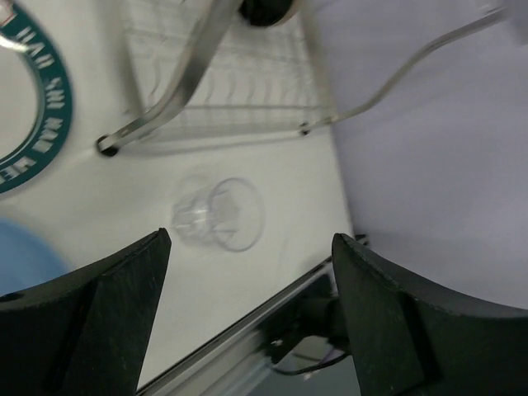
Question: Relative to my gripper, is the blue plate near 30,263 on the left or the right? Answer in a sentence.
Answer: From the hand's current position, the blue plate near 30,263 is to the left.

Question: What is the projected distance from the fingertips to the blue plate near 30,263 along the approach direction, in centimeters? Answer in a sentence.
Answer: Measured along the approach axis, the fingertips are short of the blue plate near 30,263 by 5.2 cm.

